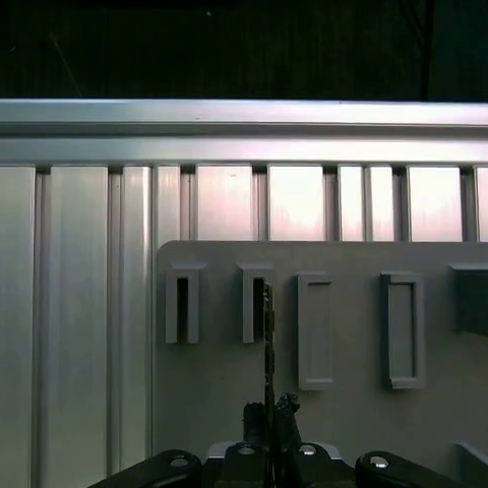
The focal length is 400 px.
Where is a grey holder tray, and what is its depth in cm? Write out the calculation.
Location: (408, 358)
Endpoints: (353, 460), (363, 243)
Apparent span = √((363 - 353)² + (460 - 243)²) = 217 px
Actual span ≈ 11.6 cm
Depth = focal length · actual span / apparent span = 400 · 11.6 / 217 = 21.4 cm
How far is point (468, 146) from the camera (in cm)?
22.8
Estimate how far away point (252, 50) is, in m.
1.07
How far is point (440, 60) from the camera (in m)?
1.09
